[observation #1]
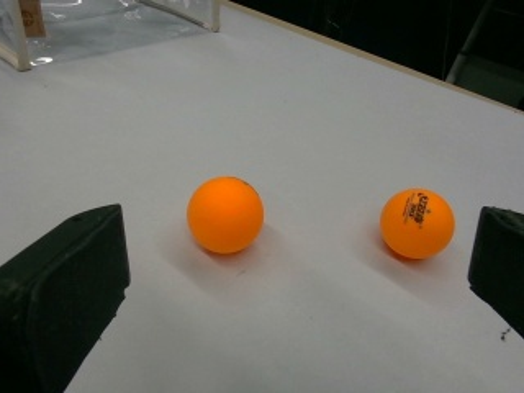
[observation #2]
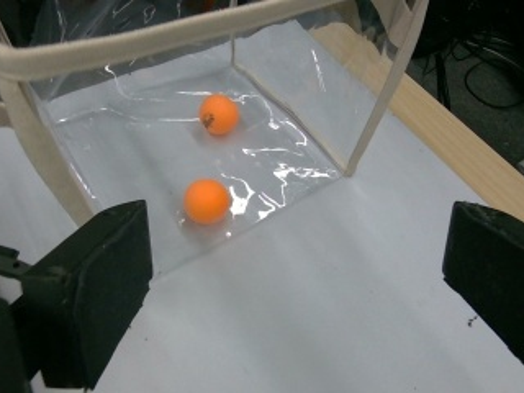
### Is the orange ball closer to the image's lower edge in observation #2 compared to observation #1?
no

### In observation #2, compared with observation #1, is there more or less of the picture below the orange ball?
more

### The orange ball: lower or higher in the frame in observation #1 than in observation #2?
lower

